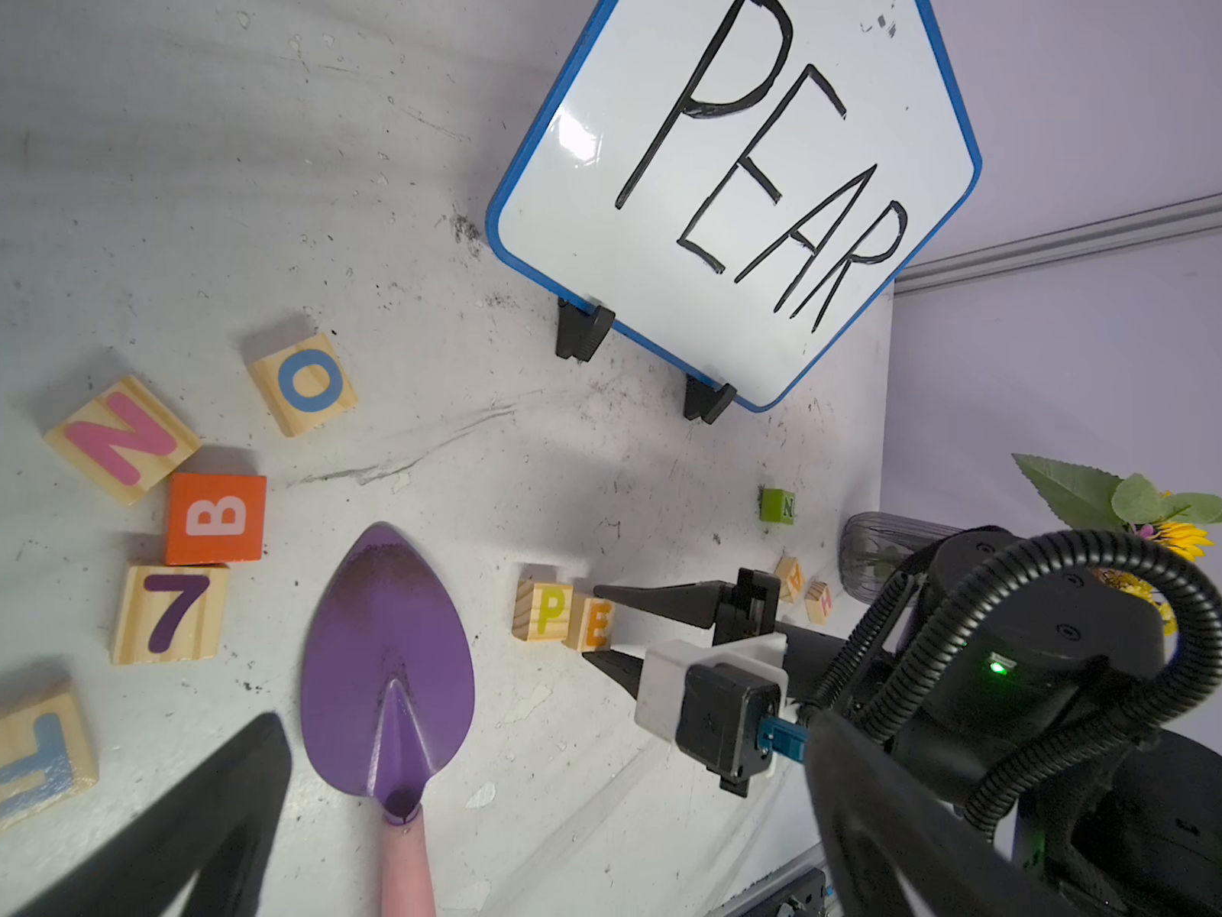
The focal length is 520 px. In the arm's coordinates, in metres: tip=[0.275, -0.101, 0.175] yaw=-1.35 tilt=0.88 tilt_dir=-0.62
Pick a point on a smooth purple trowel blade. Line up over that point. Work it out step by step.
Smooth purple trowel blade: at (385, 663)
Spot straight below the gripper: (297, 604)
Offset right in the image: about 0.029 m
Offset up in the image: about -0.024 m
Image right, in the arm's axes = (cos(yaw), sin(yaw)) = (cos(-1.35), sin(-1.35)) = (0.219, -0.976)
Image up, in the arm's axes = (-sin(yaw), cos(yaw)) = (0.976, 0.219)
Move = offset right * image right + offset up * image up = 0.029 * (0.219, -0.976) + (-0.024) * (0.976, 0.219) = (-0.017, -0.034) m
Target = tip + move = (0.275, -0.101) + (-0.017, -0.034) = (0.258, -0.135) m
Distance to move = sqrt((-0.017)^2 + (-0.034)^2) = 0.038 m
Lined up to begin with (within 0.02 m)? 0.038 >= 0.02, so no
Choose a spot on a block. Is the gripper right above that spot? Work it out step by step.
Block: at (125, 441)
Spot straight below the gripper: (297, 604)
Offset right in the image: about -0.057 m
Offset up in the image: about 0.059 m
Image right, in the arm's axes = (cos(yaw), sin(yaw)) = (cos(-1.35), sin(-1.35)) = (0.219, -0.976)
Image up, in the arm's axes = (-sin(yaw), cos(yaw)) = (0.976, 0.219)
Move = offset right * image right + offset up * image up = -0.057 * (0.219, -0.976) + 0.059 * (0.976, 0.219) = (0.045, 0.069) m
Target = tip + move = (0.275, -0.101) + (0.045, 0.069) = (0.320, -0.032) m
Distance to move = sqrt(0.045^2 + 0.069^2) = 0.082 m
Lined up (within 0.02 m)? 0.082 >= 0.02, so no
